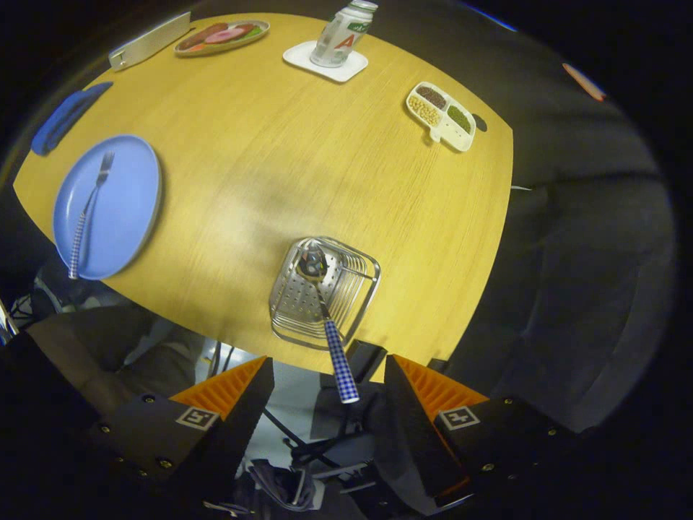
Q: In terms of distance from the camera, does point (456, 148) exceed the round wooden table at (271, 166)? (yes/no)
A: Yes
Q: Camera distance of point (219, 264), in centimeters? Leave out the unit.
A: 25.1
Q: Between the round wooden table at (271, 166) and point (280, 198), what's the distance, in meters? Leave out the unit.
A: 0.052
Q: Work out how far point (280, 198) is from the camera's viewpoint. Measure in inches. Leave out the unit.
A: 10.6
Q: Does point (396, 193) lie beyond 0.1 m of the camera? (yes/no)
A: Yes
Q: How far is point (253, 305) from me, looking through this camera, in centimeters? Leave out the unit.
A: 26.8
